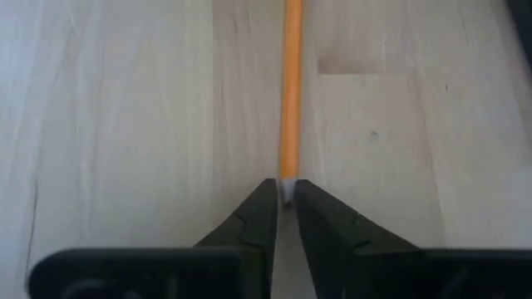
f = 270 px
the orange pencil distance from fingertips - 0.5 in
